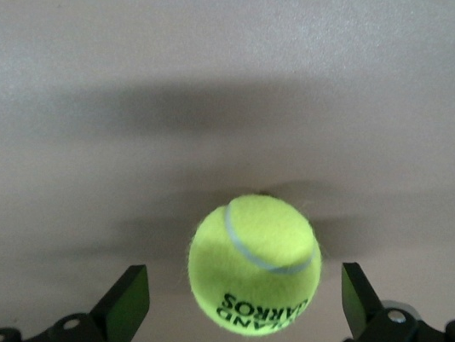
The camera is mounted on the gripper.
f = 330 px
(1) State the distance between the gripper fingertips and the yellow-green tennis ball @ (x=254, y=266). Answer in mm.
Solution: Around 25mm.
